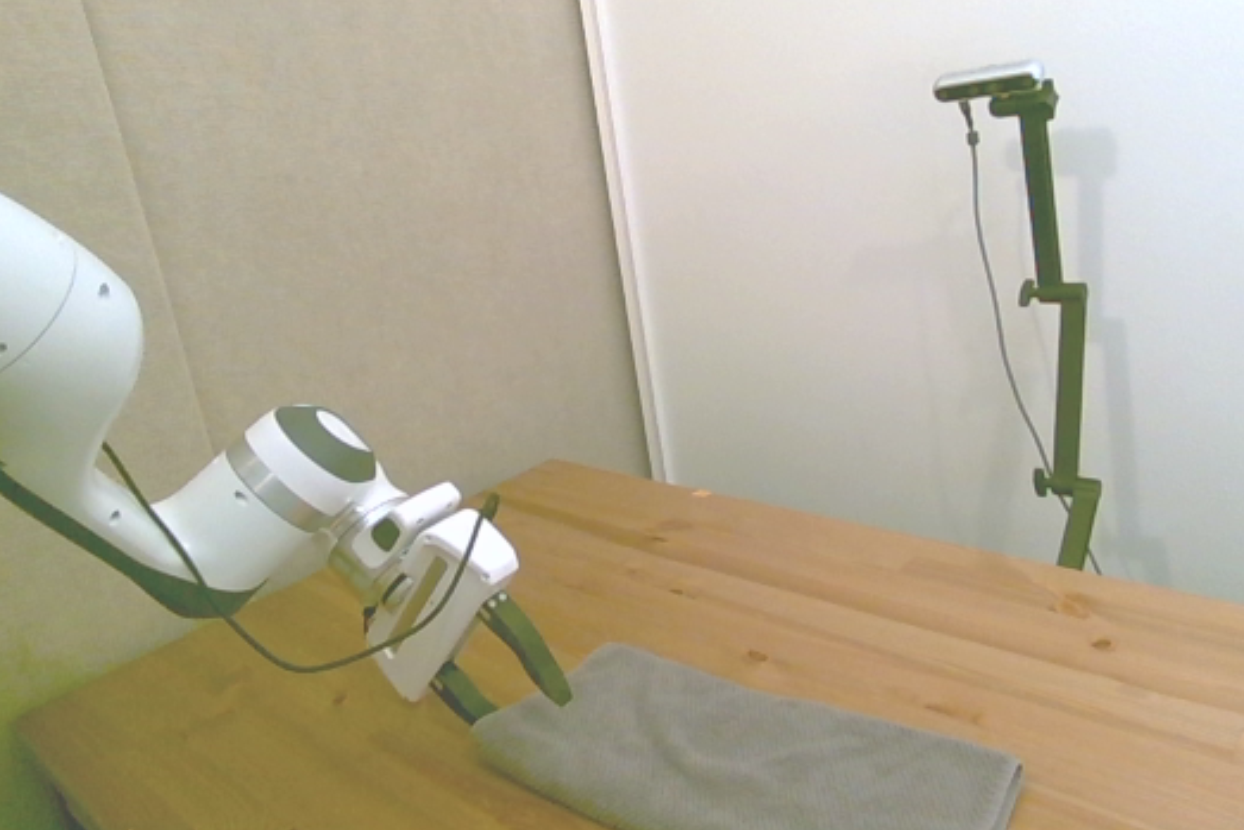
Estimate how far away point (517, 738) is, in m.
0.793
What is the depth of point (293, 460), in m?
0.704
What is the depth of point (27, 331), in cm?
49.8
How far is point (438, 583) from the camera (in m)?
0.762
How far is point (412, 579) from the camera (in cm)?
77.8
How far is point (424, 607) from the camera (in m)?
0.780
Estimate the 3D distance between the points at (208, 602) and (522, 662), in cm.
23.7
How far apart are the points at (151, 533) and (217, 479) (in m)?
0.059
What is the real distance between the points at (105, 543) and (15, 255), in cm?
23.3
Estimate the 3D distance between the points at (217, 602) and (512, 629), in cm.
21.9
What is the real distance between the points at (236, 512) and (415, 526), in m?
0.129
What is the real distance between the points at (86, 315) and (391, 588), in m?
0.341
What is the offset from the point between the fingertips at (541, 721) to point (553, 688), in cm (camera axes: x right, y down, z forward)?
1.4, -3.7, -2.9
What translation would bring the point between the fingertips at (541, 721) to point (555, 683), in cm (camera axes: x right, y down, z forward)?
1.5, -4.0, -2.5
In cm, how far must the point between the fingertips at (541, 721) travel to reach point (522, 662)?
6.3
